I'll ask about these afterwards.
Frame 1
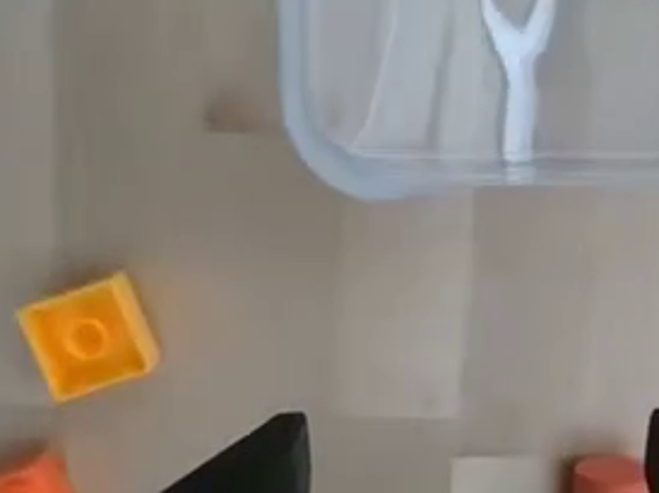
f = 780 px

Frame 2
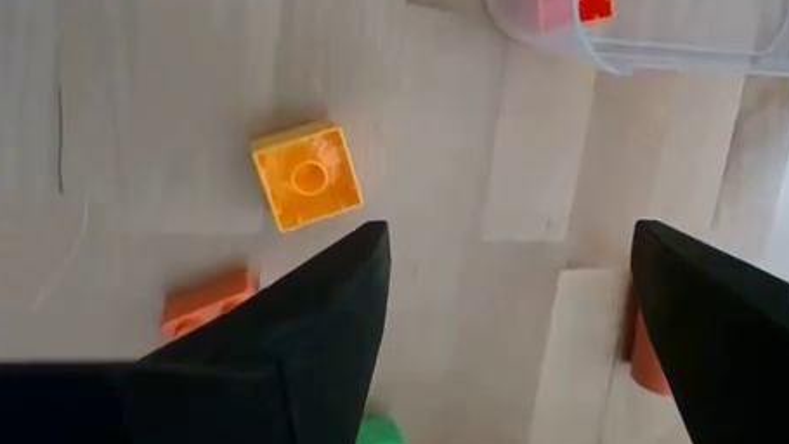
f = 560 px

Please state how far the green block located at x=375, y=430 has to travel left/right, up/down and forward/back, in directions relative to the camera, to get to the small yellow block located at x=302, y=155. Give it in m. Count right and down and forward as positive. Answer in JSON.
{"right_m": -0.019, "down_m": -0.121, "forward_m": -0.045}

